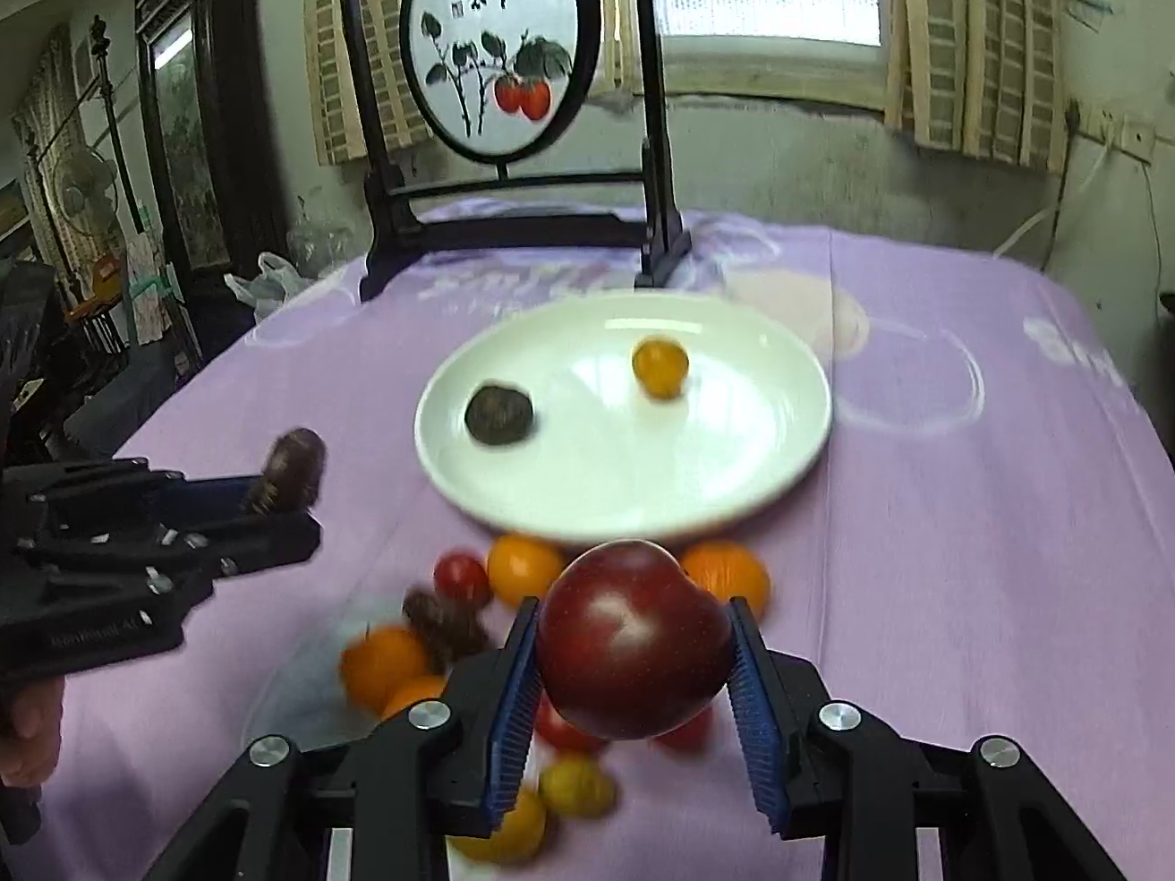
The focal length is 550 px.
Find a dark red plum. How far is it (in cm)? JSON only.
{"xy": [633, 637], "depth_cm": 9.3}
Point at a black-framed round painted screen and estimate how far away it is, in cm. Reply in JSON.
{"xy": [499, 42], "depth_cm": 39.2}
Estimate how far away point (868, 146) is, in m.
0.86
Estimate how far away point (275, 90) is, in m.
1.05
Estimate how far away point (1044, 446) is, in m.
0.29
